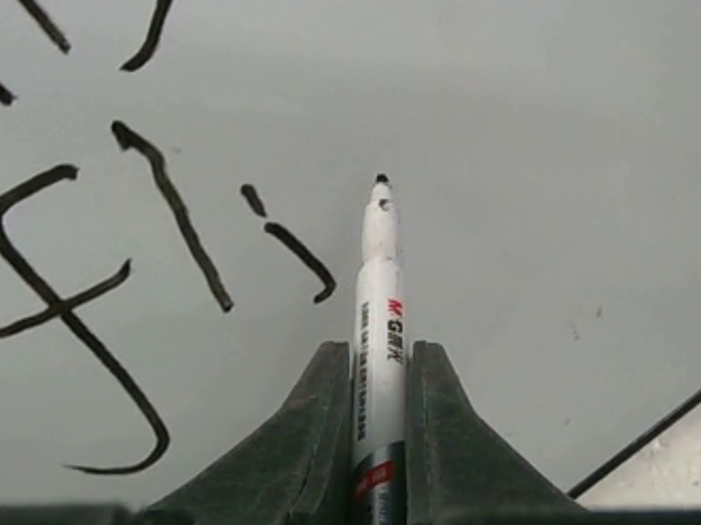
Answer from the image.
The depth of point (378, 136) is 20.4 centimetres.
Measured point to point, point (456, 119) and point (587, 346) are 10.1 centimetres apart.
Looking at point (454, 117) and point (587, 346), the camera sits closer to point (454, 117).
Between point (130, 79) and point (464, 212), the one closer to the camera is point (130, 79).
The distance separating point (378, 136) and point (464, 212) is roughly 3.6 centimetres.
